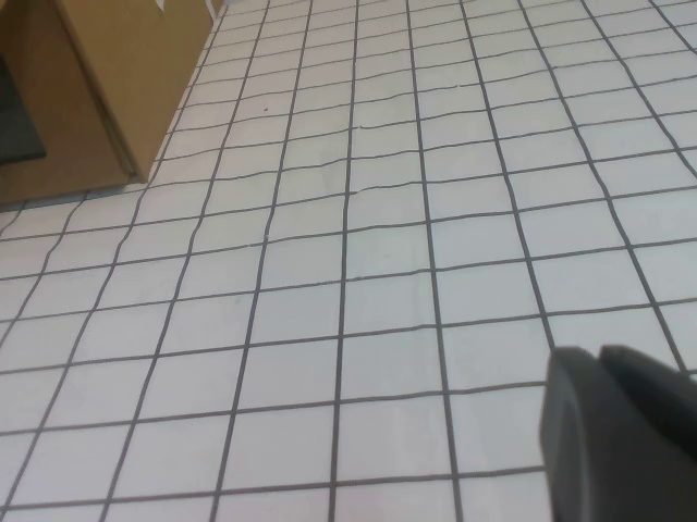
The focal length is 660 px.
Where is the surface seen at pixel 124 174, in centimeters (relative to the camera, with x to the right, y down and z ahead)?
(-14.5, -6.4, 44.7)

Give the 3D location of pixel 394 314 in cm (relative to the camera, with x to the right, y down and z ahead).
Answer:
(2.7, 2.3, 31.9)

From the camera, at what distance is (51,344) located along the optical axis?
1.159 feet

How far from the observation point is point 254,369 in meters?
0.312

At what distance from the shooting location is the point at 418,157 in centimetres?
41.8

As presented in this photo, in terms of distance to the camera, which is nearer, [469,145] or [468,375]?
[468,375]

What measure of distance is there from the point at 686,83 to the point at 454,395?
28.2 cm

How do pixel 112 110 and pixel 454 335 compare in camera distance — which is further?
pixel 112 110

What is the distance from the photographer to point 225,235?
39.6 cm

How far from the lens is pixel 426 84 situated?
0.487 meters

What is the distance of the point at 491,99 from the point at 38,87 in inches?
11.52

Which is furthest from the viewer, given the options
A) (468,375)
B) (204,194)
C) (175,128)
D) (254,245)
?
(175,128)

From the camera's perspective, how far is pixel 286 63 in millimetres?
564

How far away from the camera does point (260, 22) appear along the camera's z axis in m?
0.647

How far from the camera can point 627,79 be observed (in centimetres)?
43.8

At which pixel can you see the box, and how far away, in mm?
(98,87), 411 mm

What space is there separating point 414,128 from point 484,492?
26.7cm
